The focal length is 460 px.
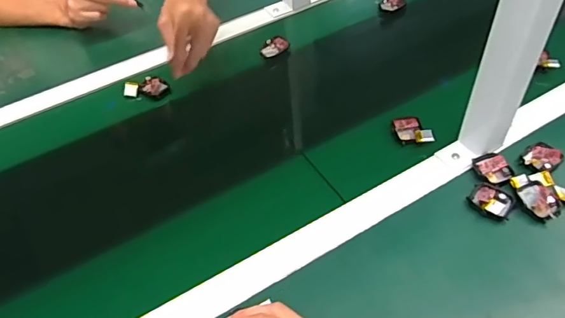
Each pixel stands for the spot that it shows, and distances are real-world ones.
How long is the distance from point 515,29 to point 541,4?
34 millimetres

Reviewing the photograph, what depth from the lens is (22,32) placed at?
829 mm

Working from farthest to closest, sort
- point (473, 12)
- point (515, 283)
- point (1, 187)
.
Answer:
point (1, 187) → point (473, 12) → point (515, 283)

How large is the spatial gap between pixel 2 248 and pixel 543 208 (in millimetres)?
1320

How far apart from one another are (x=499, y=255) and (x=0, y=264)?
1.29 metres

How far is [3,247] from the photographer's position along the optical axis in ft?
4.15

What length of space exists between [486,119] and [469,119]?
0.02m

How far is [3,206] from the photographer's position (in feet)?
4.02

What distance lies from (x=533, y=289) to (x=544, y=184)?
0.13 m

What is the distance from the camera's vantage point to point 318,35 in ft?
2.84

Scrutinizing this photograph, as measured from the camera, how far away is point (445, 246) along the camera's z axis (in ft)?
1.59

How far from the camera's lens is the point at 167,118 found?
1.21 metres

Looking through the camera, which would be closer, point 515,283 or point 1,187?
point 515,283

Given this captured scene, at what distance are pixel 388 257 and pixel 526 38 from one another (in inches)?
10.05

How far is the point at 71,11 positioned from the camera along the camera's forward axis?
2.479 feet

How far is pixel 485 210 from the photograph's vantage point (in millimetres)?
506

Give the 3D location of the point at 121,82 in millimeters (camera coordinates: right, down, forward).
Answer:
(-246, -117, 703)

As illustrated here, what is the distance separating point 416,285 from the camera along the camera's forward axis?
463 millimetres

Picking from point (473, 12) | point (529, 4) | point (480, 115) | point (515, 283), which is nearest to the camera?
point (529, 4)

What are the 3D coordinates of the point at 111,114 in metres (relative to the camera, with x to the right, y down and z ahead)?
(-0.256, -0.067, 0.685)

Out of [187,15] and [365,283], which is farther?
[187,15]

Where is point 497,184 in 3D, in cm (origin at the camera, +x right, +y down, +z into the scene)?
(24.6, 2.9, 52.4)

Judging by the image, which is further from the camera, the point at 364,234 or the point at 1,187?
the point at 1,187
